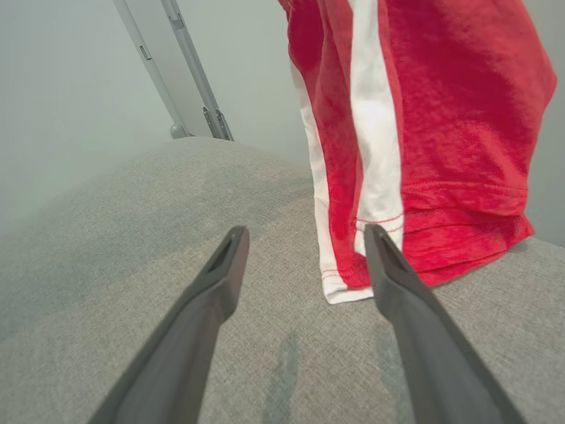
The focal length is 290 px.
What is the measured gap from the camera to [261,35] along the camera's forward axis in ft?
1.93

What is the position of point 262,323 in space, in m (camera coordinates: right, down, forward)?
(-0.010, 0.060, 0.159)

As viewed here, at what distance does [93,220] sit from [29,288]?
7.9 centimetres

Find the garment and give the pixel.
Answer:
[449, 118]

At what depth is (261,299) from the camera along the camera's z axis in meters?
0.17

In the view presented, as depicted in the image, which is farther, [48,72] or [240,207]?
[48,72]

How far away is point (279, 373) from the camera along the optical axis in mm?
136

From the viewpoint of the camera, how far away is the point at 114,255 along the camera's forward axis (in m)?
0.23

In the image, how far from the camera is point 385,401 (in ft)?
0.39

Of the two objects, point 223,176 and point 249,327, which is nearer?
point 249,327

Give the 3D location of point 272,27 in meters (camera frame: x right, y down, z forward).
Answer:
(-0.018, -0.355, 0.557)

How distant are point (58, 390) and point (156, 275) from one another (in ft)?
0.26

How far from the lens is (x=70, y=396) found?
0.15m

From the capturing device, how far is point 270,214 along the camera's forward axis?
237 millimetres

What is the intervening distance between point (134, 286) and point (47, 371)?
63 millimetres

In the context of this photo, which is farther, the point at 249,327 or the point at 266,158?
the point at 266,158

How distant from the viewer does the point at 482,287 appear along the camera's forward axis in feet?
0.50

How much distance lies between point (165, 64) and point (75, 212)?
2.201 ft
